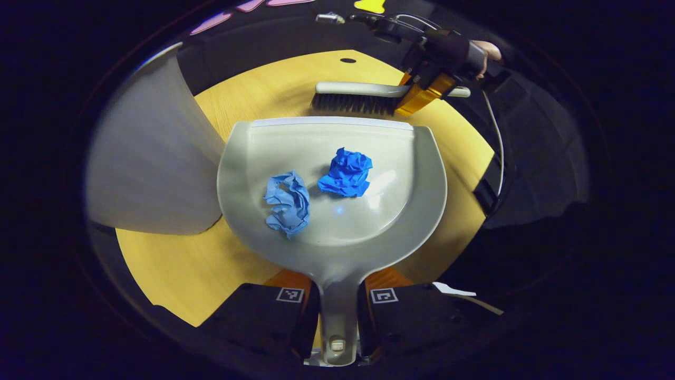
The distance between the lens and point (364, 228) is 138mm.
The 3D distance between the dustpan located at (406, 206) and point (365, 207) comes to 38mm.
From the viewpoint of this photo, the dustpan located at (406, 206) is 143mm away.
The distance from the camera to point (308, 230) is 135mm.
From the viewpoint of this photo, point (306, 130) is 138mm away.
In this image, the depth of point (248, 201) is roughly 130mm.
